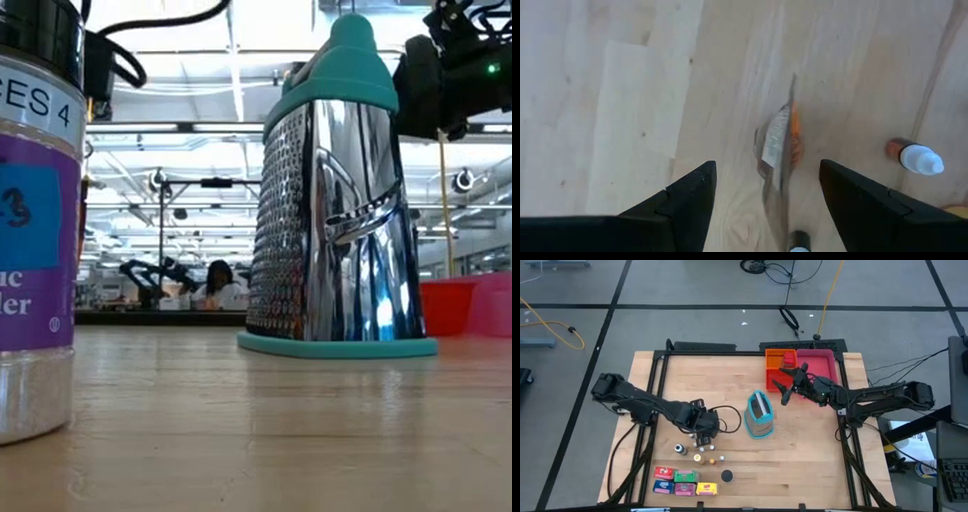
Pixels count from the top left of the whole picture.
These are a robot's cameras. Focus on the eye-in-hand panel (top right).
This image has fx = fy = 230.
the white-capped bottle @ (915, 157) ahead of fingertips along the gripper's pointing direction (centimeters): 3
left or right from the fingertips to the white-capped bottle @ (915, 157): right
